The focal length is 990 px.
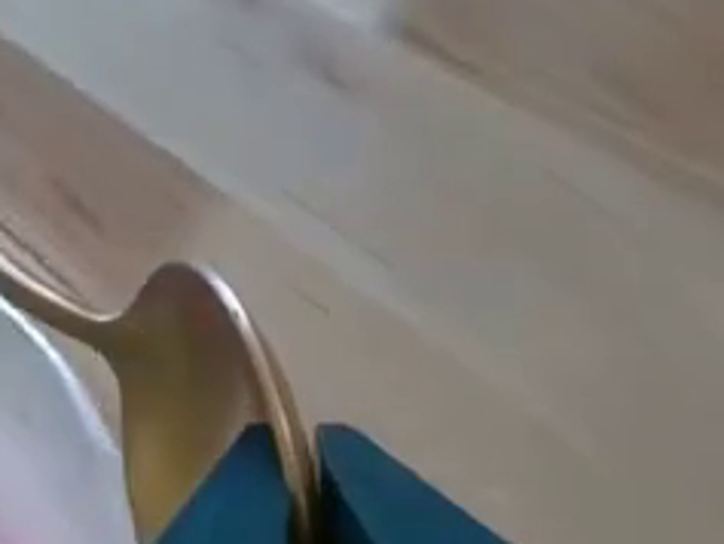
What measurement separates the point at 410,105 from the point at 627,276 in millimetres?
53

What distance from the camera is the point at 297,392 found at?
0.660 ft

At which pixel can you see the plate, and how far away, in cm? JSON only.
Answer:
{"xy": [19, 392], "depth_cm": 24.0}

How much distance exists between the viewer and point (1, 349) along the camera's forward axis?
0.807ft

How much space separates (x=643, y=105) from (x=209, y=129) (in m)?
0.092

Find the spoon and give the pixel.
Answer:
(187, 377)

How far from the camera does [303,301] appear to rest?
0.202 metres

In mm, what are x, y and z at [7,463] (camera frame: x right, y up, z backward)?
(-90, -49, -241)

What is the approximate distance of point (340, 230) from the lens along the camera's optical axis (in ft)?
0.654

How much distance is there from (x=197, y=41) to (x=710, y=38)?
10.8 centimetres

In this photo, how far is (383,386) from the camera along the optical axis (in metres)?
0.191

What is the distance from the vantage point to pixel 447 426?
0.602ft

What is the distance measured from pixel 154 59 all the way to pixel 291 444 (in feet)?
0.500

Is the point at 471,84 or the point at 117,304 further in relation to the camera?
the point at 117,304

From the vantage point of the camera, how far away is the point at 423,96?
19.3 centimetres

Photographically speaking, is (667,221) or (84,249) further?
(84,249)

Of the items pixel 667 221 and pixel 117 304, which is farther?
pixel 117 304

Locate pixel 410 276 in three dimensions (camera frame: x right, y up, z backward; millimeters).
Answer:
(8, -1, -191)

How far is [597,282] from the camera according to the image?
0.173m
